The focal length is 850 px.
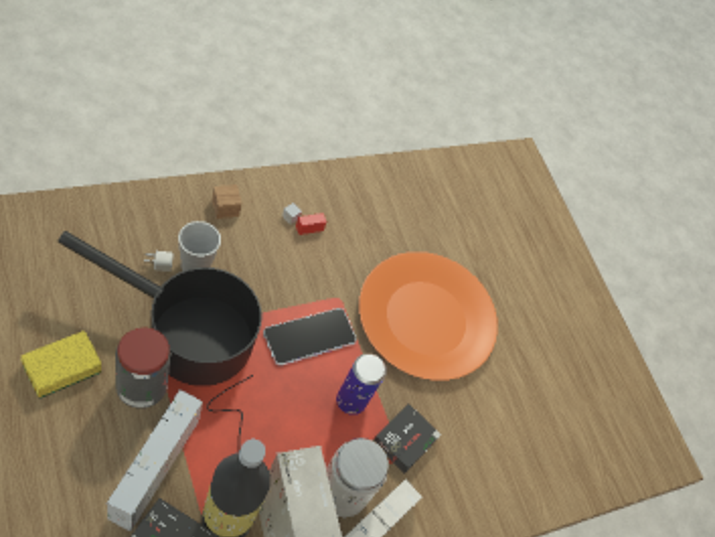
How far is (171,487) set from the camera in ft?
4.245

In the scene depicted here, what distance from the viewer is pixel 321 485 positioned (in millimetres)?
1131

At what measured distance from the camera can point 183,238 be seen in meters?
1.442

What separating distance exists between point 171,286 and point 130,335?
0.150 meters

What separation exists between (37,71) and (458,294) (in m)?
1.714

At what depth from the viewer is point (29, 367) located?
1.305 m

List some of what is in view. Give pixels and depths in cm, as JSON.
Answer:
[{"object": "plate", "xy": [428, 315], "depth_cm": 155.3}, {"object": "sponge", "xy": [61, 363], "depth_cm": 132.0}, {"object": "jar", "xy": [357, 475], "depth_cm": 122.0}, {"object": "box", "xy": [379, 521], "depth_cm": 129.0}]

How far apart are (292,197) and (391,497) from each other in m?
0.607

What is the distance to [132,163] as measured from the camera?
101.33 inches

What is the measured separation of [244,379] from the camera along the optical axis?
1.407m

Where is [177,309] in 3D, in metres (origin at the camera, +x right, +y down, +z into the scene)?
(-0.301, 0.069, 1.445)

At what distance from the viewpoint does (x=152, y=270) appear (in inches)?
58.15

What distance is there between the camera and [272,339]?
4.760ft

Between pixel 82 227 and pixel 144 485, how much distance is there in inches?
19.69

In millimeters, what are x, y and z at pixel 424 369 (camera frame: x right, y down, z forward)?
(117, 179, 1479)
